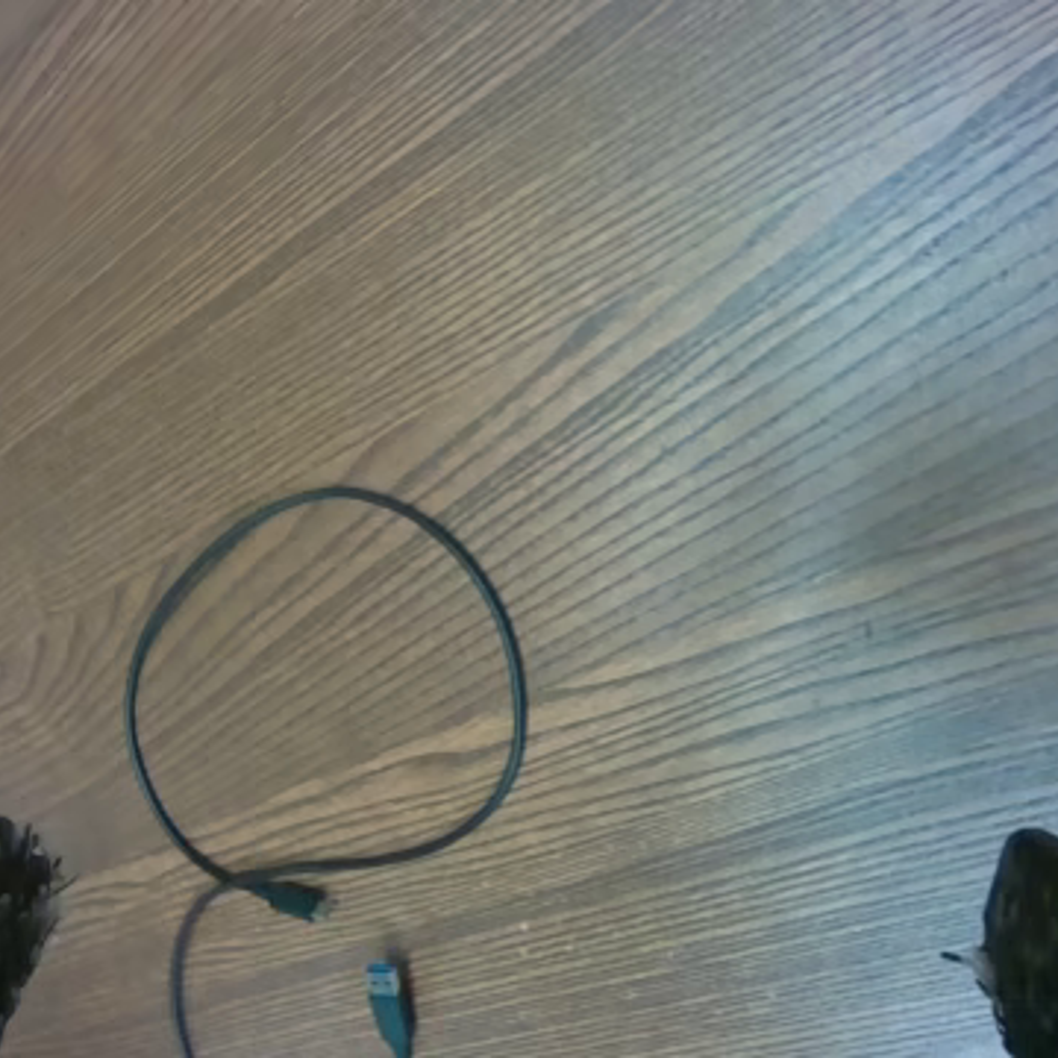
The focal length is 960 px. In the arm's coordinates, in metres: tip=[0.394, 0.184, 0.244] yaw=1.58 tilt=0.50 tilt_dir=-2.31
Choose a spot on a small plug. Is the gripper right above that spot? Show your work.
Small plug: pixel (392, 997)
Going straight down, the gripper lands at: (805, 559)
Error right in the picture: about -0.162 m
Error up in the picture: about -0.194 m
Picture right, in the arm's axes = (cos(yaw), sin(yaw)) = (cos(1.58), sin(1.58)) = (-0.009, 1.000)
Picture up, in the arm's axes = (-sin(yaw), cos(yaw)) = (-1.000, -0.009)
Move = error right * picture right + error up * picture up = -0.162 * (-0.009, 1.000) + (-0.194) * (-1.000, -0.009) = (0.195, -0.160) m
Target = tip + move = (0.394, 0.184) + (0.195, -0.160) = (0.589, 0.024) m
Distance to move = sqrt(0.195^2 + (-0.160)^2) = 0.252 m
Lined up (within 0.02 m)? 0.252 >= 0.02, so no
